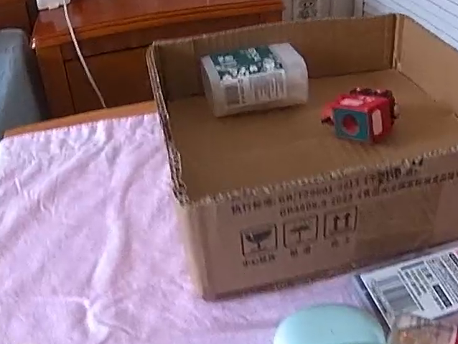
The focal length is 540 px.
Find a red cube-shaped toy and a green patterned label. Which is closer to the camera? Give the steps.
Red cube-shaped toy: pixel (362, 117), depth ≈ 38.2 cm
Green patterned label: pixel (254, 77), depth ≈ 42.9 cm
Comparison: 38.2 < 42.9
Answer: red cube-shaped toy
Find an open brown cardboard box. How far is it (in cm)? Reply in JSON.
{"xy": [359, 203], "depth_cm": 29.2}
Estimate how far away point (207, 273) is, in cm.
30.2
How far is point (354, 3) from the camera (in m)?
1.35
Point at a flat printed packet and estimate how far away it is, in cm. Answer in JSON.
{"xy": [427, 286], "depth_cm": 30.0}
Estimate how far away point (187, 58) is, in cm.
46.6
